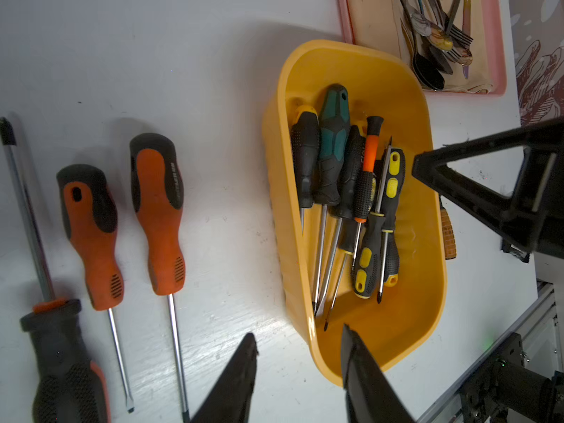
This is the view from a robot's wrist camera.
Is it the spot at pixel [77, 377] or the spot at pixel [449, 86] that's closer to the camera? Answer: The spot at pixel [77, 377]
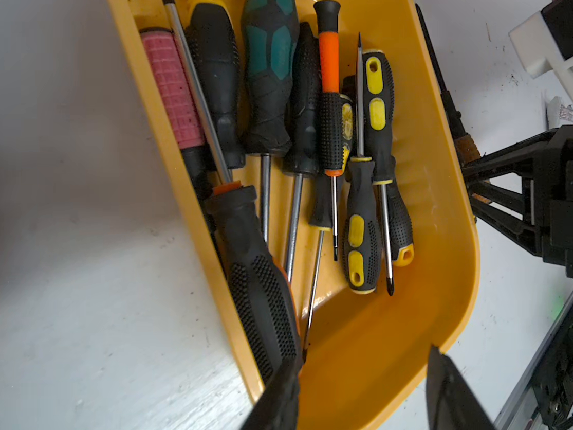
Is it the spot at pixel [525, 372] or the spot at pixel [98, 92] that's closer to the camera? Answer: The spot at pixel [98, 92]
